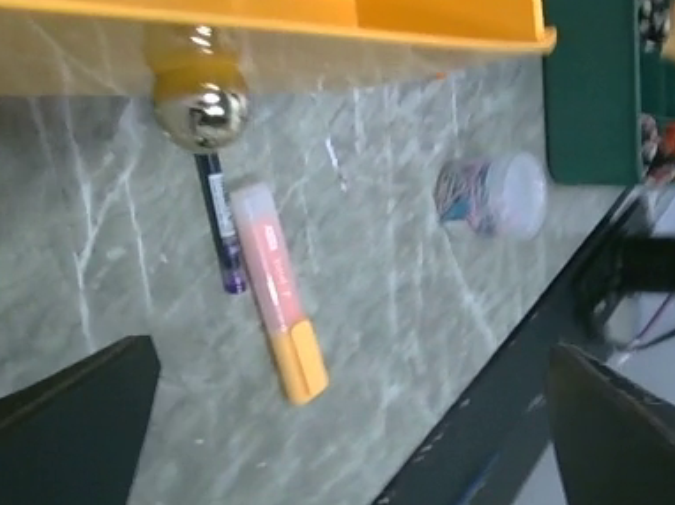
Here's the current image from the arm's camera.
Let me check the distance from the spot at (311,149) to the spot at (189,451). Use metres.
Looks like 0.171 m.
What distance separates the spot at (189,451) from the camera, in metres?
It's roughly 0.327 m from the lens.
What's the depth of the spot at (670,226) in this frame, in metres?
Close to 0.826 m.
